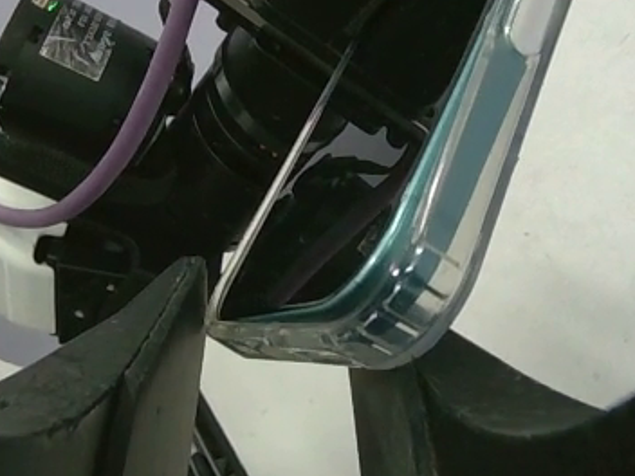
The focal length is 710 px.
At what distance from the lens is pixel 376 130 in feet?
0.605

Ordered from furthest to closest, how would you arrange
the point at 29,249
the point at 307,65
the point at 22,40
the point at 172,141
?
the point at 29,249 > the point at 172,141 > the point at 22,40 > the point at 307,65

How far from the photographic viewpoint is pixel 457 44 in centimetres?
16.2

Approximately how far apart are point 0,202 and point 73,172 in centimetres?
5.5

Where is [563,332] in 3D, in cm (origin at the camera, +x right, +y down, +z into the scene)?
(15.6, 5.9, 46.0)

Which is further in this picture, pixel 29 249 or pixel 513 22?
pixel 29 249

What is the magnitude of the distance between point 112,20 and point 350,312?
0.183 metres

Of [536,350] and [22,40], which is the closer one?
[22,40]

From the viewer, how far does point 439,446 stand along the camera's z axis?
2.84 inches

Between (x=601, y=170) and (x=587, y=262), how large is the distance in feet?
0.260

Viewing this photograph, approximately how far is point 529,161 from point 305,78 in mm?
407

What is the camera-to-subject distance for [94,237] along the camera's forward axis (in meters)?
0.274

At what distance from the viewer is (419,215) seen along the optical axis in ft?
0.286

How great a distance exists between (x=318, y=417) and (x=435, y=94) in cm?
39.4

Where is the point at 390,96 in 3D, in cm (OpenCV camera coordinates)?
(1.8, -3.6, 17.7)

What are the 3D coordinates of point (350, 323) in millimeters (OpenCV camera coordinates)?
(4, 11, 92)

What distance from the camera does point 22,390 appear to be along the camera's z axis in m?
0.079

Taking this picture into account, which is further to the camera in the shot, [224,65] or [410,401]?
[224,65]

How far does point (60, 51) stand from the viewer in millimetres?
219

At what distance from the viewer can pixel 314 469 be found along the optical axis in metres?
0.507

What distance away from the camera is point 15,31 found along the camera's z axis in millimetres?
216

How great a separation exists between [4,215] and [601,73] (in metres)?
0.481

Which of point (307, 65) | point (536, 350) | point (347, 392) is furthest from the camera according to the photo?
point (347, 392)
